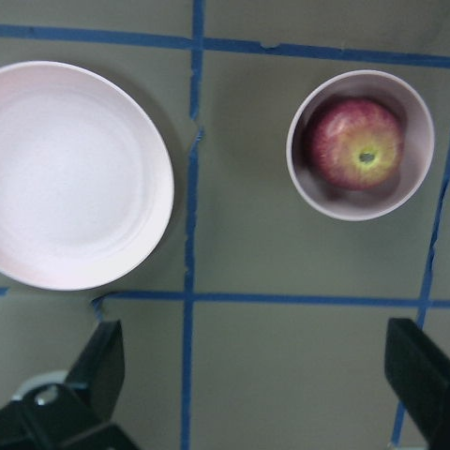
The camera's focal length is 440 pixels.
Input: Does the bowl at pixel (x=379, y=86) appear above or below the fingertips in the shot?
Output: In the shot, the bowl at pixel (x=379, y=86) is above the fingertips.
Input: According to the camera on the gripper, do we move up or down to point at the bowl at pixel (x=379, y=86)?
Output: Looks like up.
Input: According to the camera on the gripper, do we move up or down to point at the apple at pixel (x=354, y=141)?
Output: Looks like up.
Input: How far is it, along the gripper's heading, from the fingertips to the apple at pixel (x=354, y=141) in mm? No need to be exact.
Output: About 195 mm along the axis.
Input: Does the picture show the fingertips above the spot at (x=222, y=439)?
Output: Yes.
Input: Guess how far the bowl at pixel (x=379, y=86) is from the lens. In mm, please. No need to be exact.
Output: I'd estimate 358 mm.
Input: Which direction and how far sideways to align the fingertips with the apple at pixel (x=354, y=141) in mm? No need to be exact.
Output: It's 86 mm right.
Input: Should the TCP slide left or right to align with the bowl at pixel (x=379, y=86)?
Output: I'd say right.
